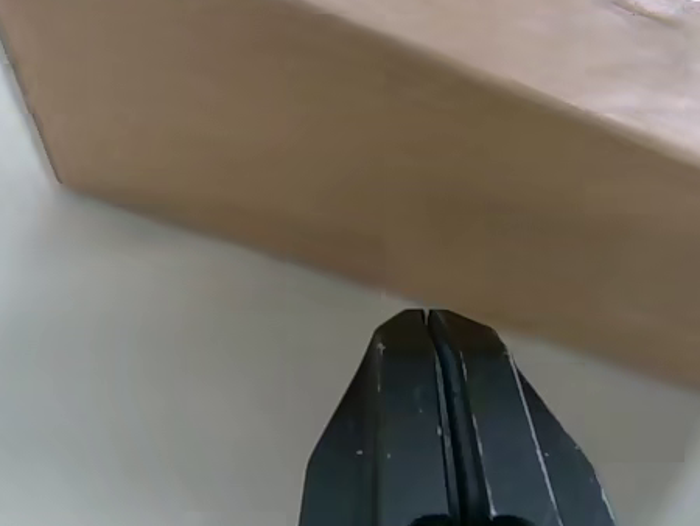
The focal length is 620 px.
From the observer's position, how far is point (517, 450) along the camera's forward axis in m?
0.062

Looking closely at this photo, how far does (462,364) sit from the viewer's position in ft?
0.235

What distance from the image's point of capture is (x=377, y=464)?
0.060 m

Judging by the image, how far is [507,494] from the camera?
5.7 cm

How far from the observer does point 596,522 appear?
5.7 cm

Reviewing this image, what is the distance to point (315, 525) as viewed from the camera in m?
0.057
